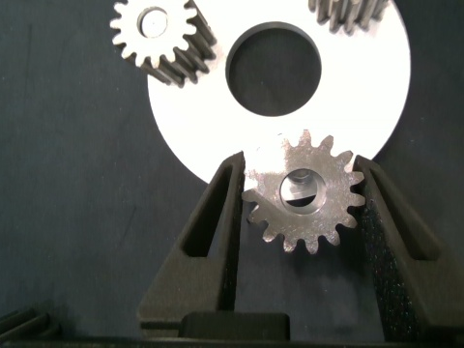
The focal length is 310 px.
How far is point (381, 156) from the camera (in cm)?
16.8
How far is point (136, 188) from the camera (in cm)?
18.0
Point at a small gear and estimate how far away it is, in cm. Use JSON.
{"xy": [348, 14], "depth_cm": 14.5}
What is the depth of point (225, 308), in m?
0.071
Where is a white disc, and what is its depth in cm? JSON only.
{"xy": [211, 130], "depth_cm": 16.5}
